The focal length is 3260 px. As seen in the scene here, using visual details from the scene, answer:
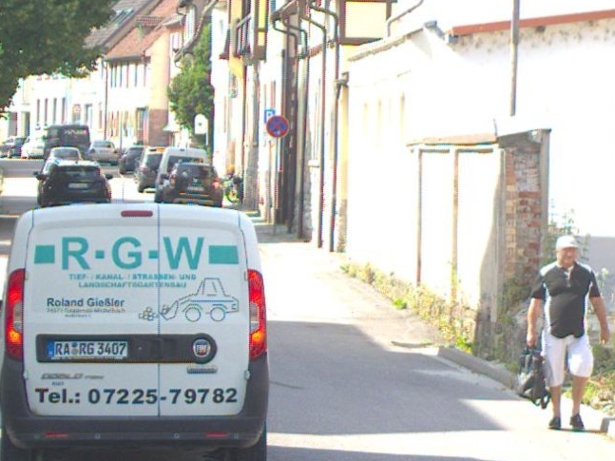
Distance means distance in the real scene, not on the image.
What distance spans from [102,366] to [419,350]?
60.9 ft

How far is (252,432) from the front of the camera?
20.4 metres

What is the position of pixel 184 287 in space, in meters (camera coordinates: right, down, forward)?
(-0.77, 0.36, 20.47)

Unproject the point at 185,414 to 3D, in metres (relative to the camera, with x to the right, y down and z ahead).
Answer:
(-0.76, 1.15, 20.44)

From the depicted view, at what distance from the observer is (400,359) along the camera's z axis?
121 feet

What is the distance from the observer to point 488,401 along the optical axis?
104ft

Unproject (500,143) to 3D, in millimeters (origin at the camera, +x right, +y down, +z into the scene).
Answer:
(2362, -1067, 39991)

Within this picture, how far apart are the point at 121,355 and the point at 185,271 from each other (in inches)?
26.6

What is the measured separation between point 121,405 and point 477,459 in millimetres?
4793

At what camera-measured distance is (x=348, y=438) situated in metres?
25.8

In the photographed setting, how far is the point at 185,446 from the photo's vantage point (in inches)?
803

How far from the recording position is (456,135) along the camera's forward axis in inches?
1889

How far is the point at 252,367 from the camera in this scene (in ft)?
67.3

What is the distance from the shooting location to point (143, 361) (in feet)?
66.2

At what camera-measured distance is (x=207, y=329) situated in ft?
67.1
